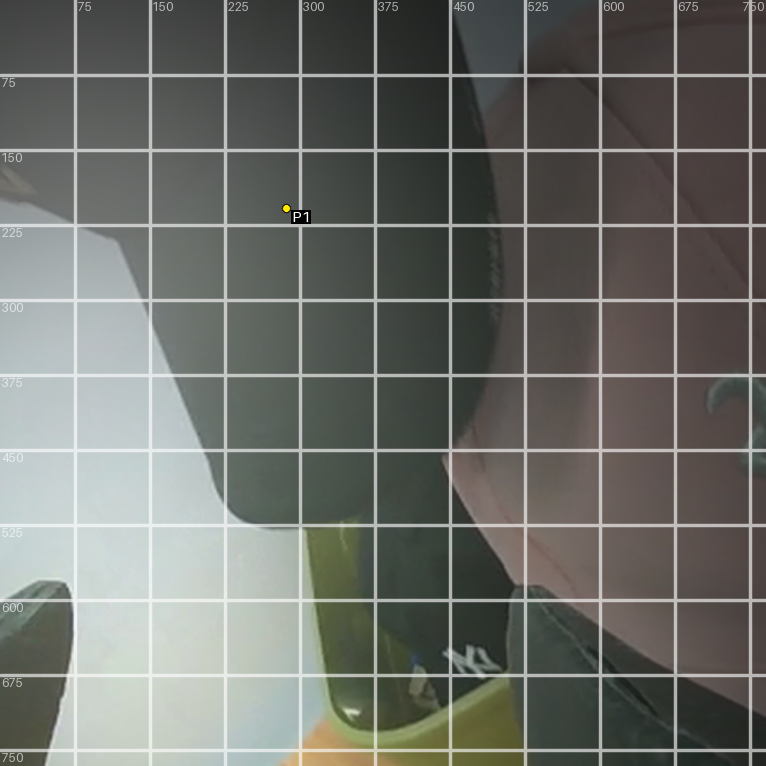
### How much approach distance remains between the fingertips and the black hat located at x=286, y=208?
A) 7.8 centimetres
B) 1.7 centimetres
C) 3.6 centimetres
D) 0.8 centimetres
A) 7.8 centimetres

